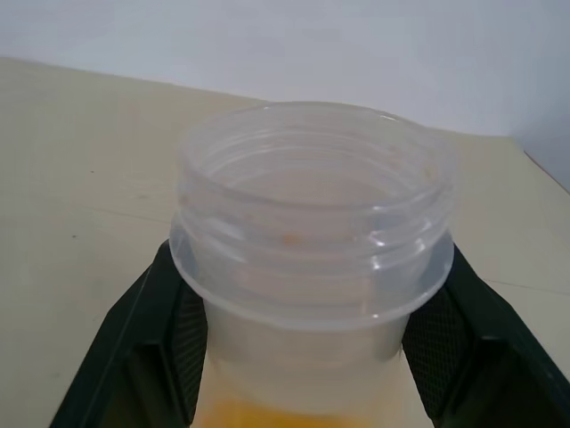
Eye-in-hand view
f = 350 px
what's the real distance the point at (x=413, y=364) to the point at (x=196, y=325)

Around 4.6 cm.

Find the distance between the point at (x=222, y=347) and the camera.

Around 7.4 cm.

i need the depth for the point at (x=212, y=352)

Around 7.7 cm.

Camera-to-point at (x=492, y=291) range?

Around 6.6 cm.

How much distance separates the camera from the point at (x=428, y=378)?

Around 7.0 cm.

distance from camera to the point at (x=413, y=364)?

Around 7.5 cm.

